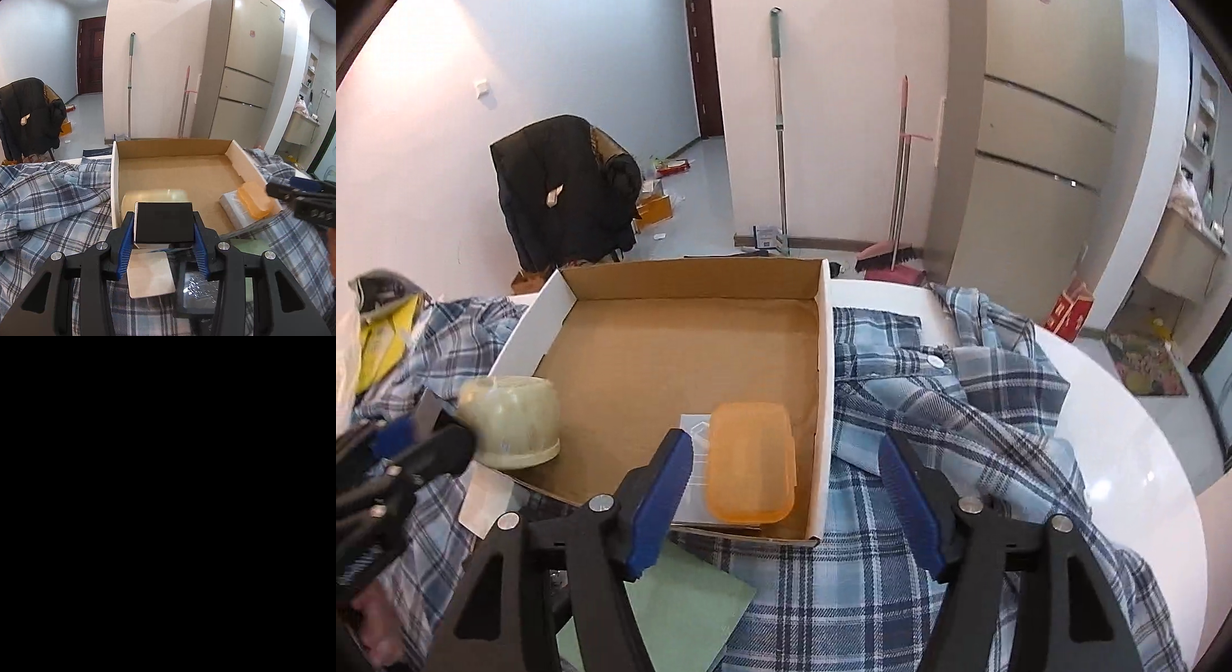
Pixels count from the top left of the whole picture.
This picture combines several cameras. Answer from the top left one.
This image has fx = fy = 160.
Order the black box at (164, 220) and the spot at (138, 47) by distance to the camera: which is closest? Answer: The black box at (164, 220).
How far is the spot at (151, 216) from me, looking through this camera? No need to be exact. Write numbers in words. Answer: One hundred two millimetres.
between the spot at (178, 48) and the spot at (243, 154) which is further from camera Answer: The spot at (178, 48).
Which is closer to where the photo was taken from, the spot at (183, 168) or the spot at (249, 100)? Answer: The spot at (183, 168).
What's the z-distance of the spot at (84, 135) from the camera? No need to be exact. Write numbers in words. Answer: One thousand seven hundred fifty-four millimetres.
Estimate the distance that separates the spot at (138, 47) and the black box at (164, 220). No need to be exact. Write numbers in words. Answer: One thousand five hundred seven millimetres.
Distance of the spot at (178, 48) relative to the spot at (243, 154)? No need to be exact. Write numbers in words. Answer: One thousand three hundred seventy-four millimetres.
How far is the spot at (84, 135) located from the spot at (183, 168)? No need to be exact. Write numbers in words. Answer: One thousand eight hundred fifty-six millimetres.
